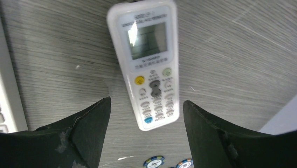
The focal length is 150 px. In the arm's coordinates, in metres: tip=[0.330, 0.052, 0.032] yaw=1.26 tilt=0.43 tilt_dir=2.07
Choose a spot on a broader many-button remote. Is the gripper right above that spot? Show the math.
Broader many-button remote: pixel (147, 66)
Where the gripper would land: (146, 101)
Gap right in the image ≈ 0.001 m
Gap up in the image ≈ 0.039 m
Image right, in the arm's axes = (cos(yaw), sin(yaw)) = (cos(1.26), sin(1.26)) = (0.306, 0.952)
Image up, in the arm's axes = (-sin(yaw), cos(yaw)) = (-0.952, 0.306)
Move = gap right × image right + gap up × image up = 0.001 × (0.306, 0.952) + 0.039 × (-0.952, 0.306) = (-0.037, 0.013) m
Target = tip + move = (0.330, 0.052) + (-0.037, 0.013) = (0.293, 0.065) m
Distance to move = √((-0.037)² + 0.013²) = 0.039 m
Lined up (within 0.02 m)? 0.039 ≥ 0.02, so no
